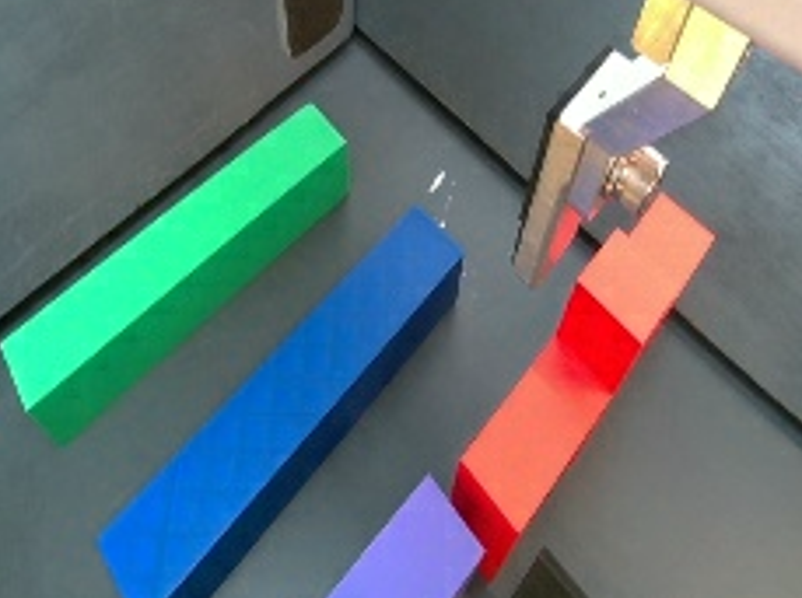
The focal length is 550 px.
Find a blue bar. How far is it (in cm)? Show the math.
Location: (292, 414)
Opposite edges: (244, 390), (324, 457)
Apparent span = sqrt((324 - 244)**2 + (457 - 390)**2) = 104 px
Physical span ~ 4.9 cm
Depth = focal length * physical span / apparent span = 550 * 4.9 / 104 = 25.9 cm
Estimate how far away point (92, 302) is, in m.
0.28
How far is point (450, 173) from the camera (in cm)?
37.4
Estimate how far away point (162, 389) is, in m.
0.30
